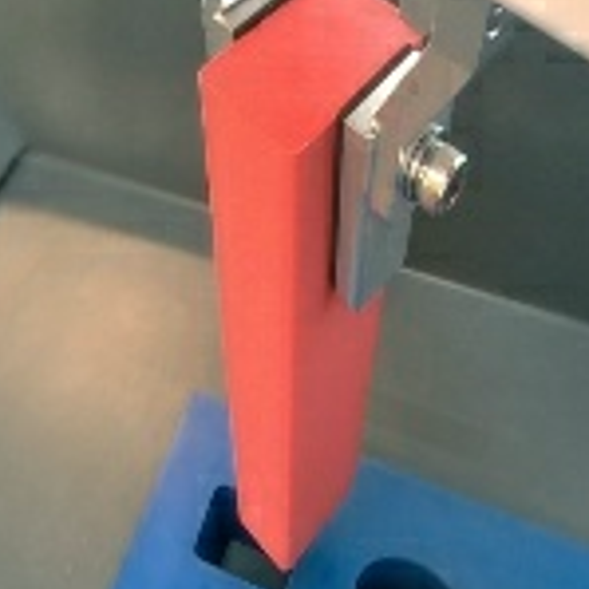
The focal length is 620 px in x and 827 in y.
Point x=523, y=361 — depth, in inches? The range from the camera to point x=523, y=361 is 14.4 in.
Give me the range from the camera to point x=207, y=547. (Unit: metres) The depth of point x=207, y=547 is 0.281 m.
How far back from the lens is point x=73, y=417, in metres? Along the camera's viewing axis, point x=73, y=417 is 0.354 m out.
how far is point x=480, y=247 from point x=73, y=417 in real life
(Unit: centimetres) As the crow flies, point x=73, y=417 to point x=480, y=247 is 25.5 cm.
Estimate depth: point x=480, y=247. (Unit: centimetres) Point x=480, y=247 is at a depth of 38.1 cm.
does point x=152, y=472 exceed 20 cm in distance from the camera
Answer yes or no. Yes.
